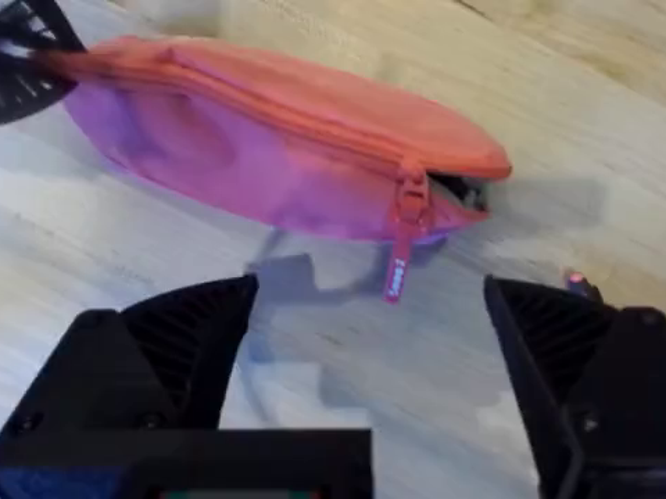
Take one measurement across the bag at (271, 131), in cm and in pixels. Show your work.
True size ≈ 17.2 cm
Endpoints: (97, 46), (462, 226)
Size in the image = sqrt((462 - 97)^2 + (226 - 46)^2) = 407 px
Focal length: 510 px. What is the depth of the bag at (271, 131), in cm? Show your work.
Depth = focal length * true size / size in the image = 510 * 17.2 / 407 = 21.6 cm
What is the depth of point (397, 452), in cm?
31.1
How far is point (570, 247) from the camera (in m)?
0.30
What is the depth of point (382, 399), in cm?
30.9
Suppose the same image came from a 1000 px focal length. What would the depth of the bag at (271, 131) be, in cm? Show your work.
Depth = focal length * true size / size in the image = 1000 * 17.2 / 407 = 42.3 cm
